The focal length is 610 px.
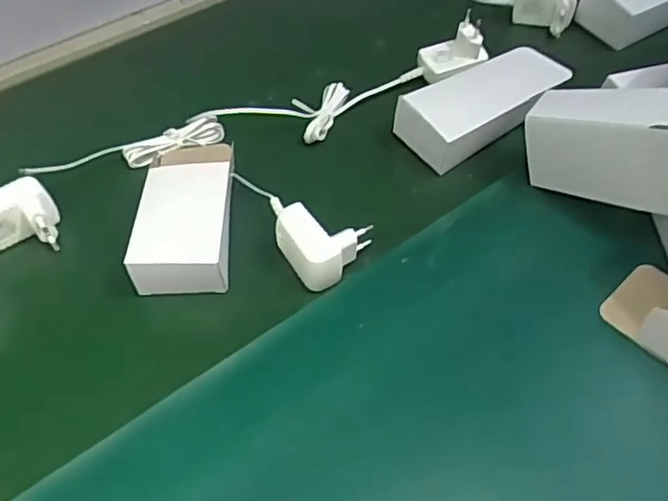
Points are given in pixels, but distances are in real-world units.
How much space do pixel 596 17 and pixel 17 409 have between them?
635mm

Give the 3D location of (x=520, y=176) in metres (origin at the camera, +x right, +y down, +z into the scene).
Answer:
(0.156, -0.062, 0.505)

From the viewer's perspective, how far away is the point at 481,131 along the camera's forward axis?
19.66 inches

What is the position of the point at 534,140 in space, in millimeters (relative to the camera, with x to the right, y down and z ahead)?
(155, -85, 469)

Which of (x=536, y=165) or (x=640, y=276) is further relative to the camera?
(x=536, y=165)

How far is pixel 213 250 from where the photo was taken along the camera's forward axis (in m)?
0.417

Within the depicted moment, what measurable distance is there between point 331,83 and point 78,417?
357mm

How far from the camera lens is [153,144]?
527 mm

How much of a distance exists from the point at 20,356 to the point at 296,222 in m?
0.219

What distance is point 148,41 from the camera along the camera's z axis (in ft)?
2.092

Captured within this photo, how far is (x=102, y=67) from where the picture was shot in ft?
2.039

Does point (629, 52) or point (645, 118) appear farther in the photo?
point (629, 52)

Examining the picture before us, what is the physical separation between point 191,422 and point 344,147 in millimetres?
274

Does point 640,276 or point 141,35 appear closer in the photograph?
point 640,276

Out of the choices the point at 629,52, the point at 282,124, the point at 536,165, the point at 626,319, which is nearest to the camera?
the point at 626,319

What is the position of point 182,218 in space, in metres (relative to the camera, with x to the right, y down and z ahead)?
(-0.108, -0.023, 0.434)

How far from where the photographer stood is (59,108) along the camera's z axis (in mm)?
600

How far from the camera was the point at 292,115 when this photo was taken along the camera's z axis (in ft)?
1.783

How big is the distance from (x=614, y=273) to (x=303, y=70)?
0.363 meters

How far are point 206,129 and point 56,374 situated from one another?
237 mm

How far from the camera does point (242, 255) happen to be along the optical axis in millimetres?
470

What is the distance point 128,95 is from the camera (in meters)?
0.621

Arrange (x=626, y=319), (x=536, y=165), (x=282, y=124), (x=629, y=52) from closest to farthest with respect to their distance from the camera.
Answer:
(x=626, y=319) < (x=536, y=165) < (x=282, y=124) < (x=629, y=52)
